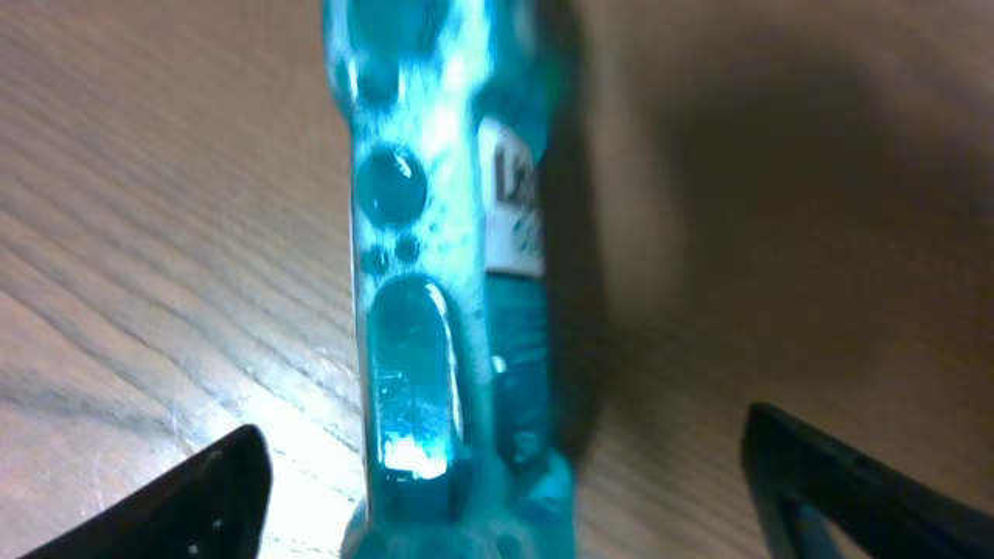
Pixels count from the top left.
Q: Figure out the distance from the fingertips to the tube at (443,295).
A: Roughly 0.036 m.
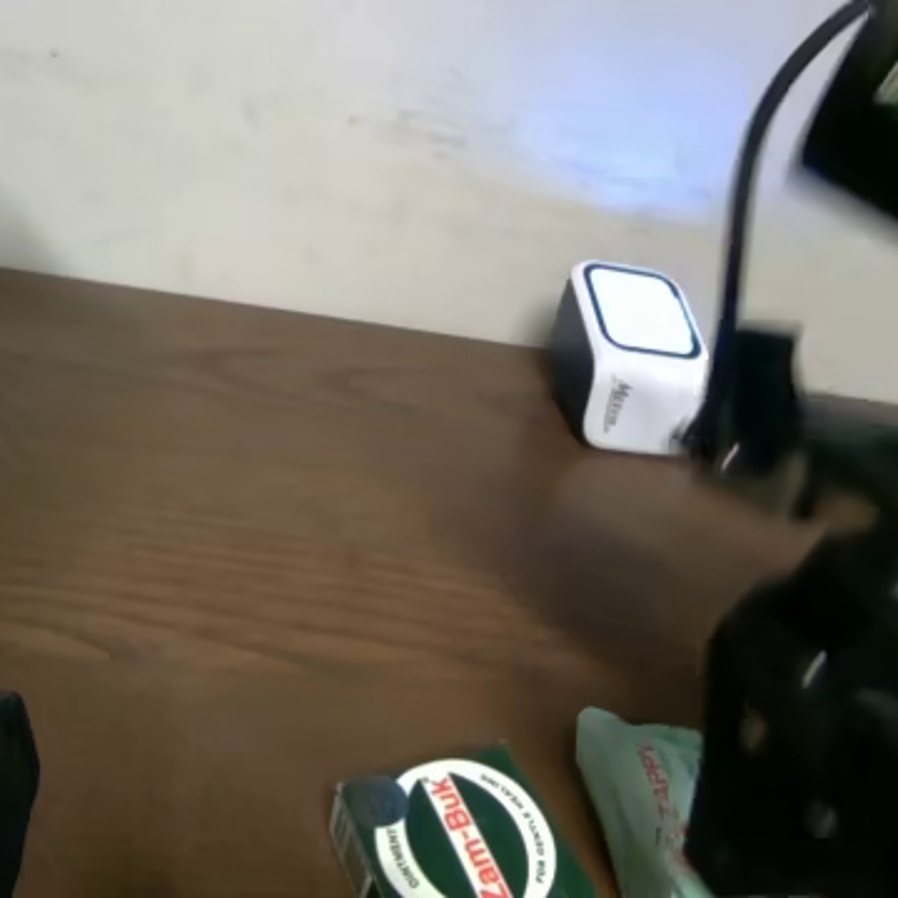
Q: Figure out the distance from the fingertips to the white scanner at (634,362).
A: Roughly 0.425 m.
